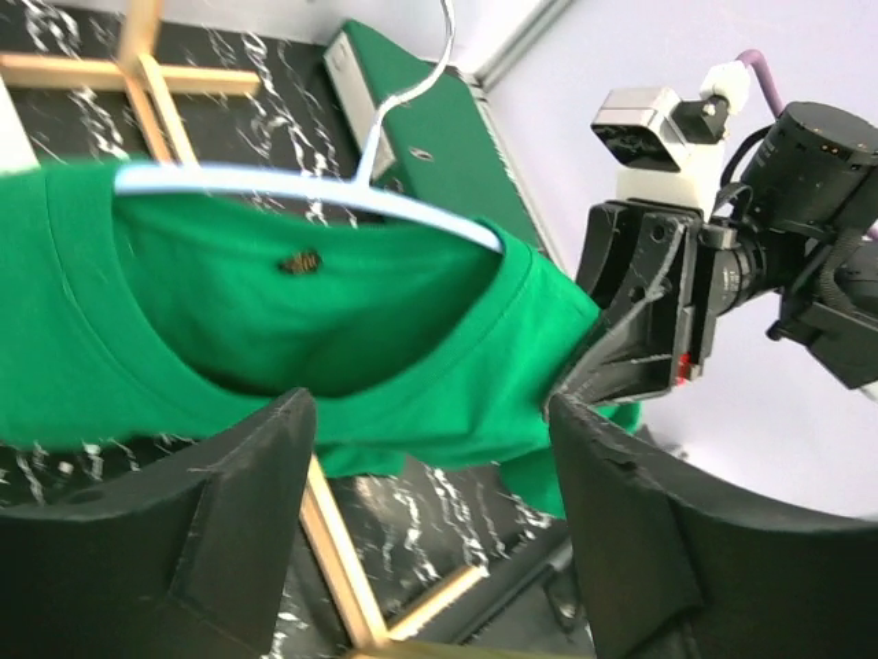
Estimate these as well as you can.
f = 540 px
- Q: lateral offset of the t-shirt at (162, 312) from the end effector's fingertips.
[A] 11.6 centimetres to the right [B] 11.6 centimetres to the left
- [B]
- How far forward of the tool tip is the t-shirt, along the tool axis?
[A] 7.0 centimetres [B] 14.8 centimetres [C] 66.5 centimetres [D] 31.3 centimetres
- [A]
